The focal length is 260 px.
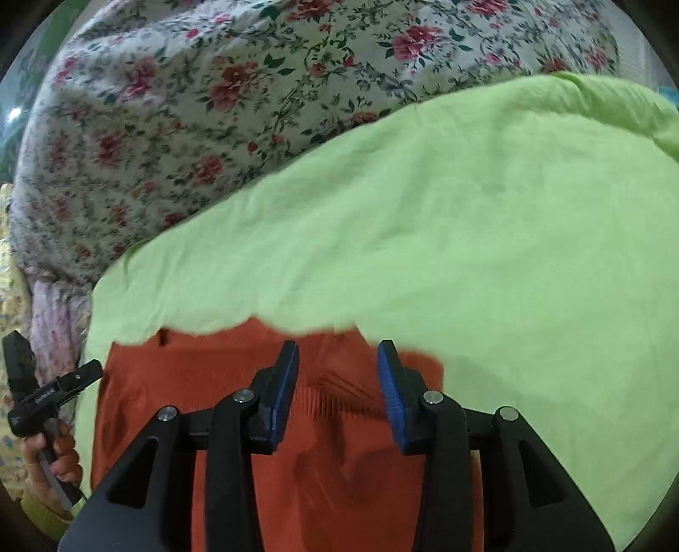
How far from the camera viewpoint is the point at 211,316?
0.242 m

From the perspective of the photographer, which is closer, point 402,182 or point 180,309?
point 402,182

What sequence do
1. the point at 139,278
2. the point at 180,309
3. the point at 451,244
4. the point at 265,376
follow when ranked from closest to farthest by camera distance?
the point at 265,376 → the point at 451,244 → the point at 180,309 → the point at 139,278

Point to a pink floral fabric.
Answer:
(51, 323)

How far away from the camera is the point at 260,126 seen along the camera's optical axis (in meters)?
0.231

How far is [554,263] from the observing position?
131 millimetres

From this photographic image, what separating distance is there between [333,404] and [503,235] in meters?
0.160

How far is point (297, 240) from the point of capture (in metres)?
0.231

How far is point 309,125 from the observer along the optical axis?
0.783ft

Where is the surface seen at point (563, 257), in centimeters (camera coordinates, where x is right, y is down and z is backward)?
(15.2, -1.5, -12.9)

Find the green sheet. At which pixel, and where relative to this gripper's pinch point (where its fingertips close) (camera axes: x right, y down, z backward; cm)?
(467, 212), offset (9.3, -8.6, -4.4)

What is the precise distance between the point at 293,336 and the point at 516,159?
0.780 ft

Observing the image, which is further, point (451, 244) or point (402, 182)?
point (402, 182)

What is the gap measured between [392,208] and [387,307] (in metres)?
0.080

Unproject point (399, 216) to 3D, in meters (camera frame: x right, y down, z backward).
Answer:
(0.047, -0.049, -0.196)

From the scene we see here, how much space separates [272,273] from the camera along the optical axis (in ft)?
0.758

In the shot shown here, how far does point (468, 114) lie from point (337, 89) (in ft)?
0.428

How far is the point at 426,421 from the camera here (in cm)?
7.0

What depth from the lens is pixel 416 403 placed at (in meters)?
0.075
